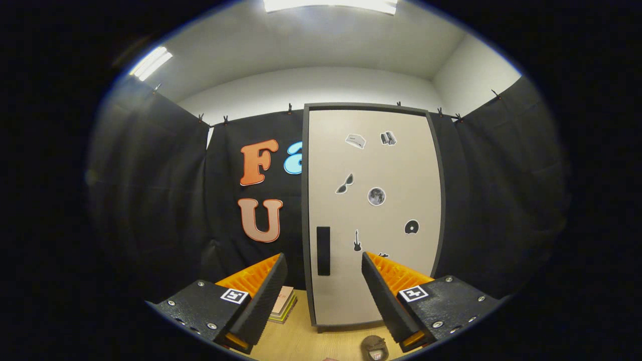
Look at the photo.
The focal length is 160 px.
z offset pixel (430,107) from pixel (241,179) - 0.528 m.
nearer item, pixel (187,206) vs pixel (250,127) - Pixel (187,206).
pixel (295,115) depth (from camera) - 1.061 m.
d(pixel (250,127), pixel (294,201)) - 0.766 m.
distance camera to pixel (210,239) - 0.910 m.
